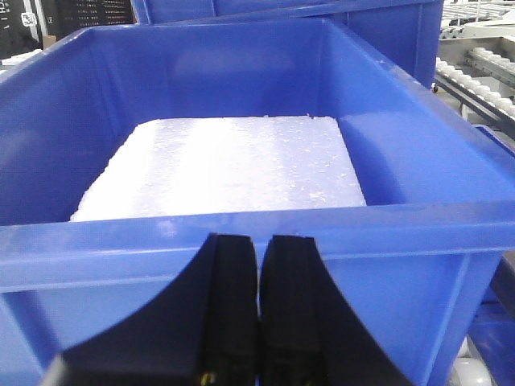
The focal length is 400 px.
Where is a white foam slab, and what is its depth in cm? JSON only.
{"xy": [226, 165], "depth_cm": 39.7}
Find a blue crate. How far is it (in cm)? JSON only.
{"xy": [181, 248], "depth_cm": 15.3}
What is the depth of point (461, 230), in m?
0.16
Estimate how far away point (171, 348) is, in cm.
6.5
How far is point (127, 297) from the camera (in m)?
0.18
